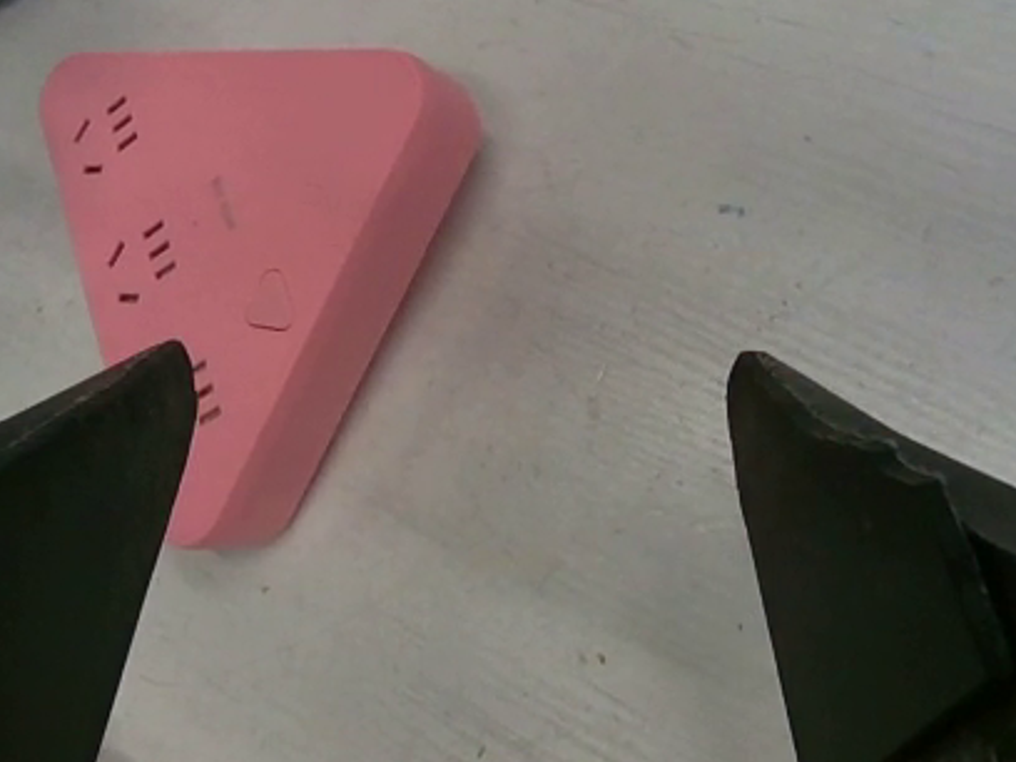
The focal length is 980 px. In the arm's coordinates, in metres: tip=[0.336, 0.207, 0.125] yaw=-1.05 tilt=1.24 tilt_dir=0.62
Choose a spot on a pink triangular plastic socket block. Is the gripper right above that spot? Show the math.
Pink triangular plastic socket block: pixel (257, 200)
Spot straight below the gripper: (589, 466)
Offset right in the image ≈ -0.075 m
Offset up in the image ≈ 0.063 m
Image right, in the arm's axes = (cos(yaw), sin(yaw)) = (cos(-1.05), sin(-1.05)) = (0.498, -0.867)
Image up, in the arm's axes = (-sin(yaw), cos(yaw)) = (0.867, 0.498)
Move = offset right × image right + offset up × image up = -0.075 × (0.498, -0.867) + 0.063 × (0.867, 0.498) = (0.017, 0.096) m
New position = tip + move = (0.336, 0.207) + (0.017, 0.096) = (0.353, 0.303) m
Distance to move = √(0.017² + 0.096²) = 0.097 m
Lined up (within 0.02 m)? 0.097 ≥ 0.02, so no
